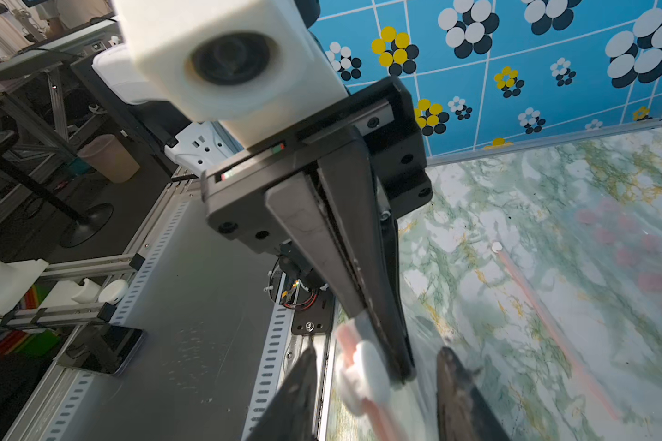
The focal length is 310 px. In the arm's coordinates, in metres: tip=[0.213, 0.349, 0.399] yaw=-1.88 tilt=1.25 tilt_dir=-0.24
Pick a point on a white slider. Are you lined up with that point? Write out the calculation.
White slider: at (362, 378)
Going straight down, the gripper lands at: (370, 365)
Offset right in the image ≈ -0.002 m
Offset up in the image ≈ -0.005 m
Image right, in the arm's axes = (cos(yaw), sin(yaw)) = (cos(-1.88), sin(-1.88)) = (-0.304, -0.953)
Image up, in the arm's axes = (-sin(yaw), cos(yaw)) = (0.953, -0.304)
Move = offset right × image right + offset up × image up = -0.002 × (-0.304, -0.953) + (-0.005) × (0.953, -0.304) = (-0.004, 0.003) m
New position = tip + move = (0.213, 0.349) + (-0.004, 0.003) = (0.209, 0.352) m
Distance to move = √((-0.004)² + 0.003²) = 0.005 m
Lined up (within 0.02 m)? 0.005 < 0.02, so yes
